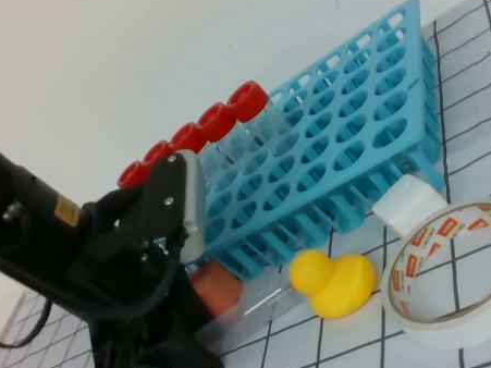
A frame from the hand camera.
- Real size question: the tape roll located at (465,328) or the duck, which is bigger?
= tape roll
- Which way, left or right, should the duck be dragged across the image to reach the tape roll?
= right
